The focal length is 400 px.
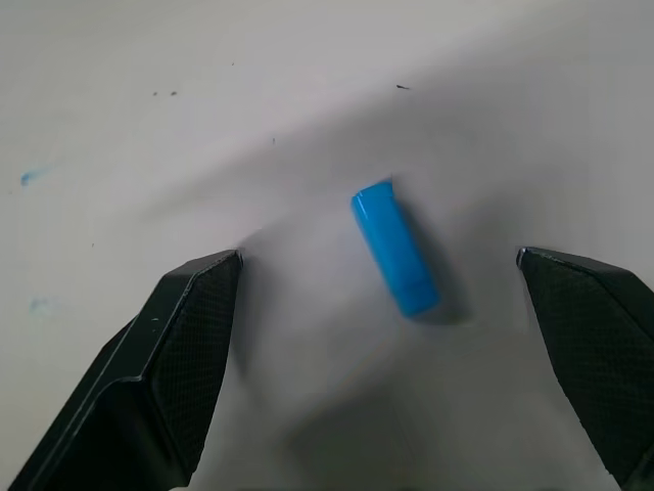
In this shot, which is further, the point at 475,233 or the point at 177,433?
the point at 475,233

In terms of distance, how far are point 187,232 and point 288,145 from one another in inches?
1.46

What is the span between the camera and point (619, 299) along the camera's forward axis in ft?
0.22

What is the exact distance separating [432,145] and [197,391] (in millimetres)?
86

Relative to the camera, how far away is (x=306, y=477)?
3.54 inches

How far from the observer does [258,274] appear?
104mm

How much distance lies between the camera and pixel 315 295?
4.03 inches

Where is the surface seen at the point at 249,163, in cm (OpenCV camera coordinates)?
(-2.0, -2.3, 11.4)

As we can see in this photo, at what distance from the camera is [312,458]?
0.09 metres

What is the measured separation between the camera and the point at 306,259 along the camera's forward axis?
4.13 inches

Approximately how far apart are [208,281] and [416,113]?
7.8 centimetres

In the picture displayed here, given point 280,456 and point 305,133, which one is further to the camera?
point 305,133

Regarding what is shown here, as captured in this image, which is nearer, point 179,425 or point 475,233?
point 179,425

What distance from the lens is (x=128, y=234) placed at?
0.11 m

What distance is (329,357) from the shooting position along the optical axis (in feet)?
0.32

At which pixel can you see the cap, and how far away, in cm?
[395, 249], 10.1 cm

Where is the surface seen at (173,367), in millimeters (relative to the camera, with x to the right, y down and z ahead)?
(-24, 19, 64)
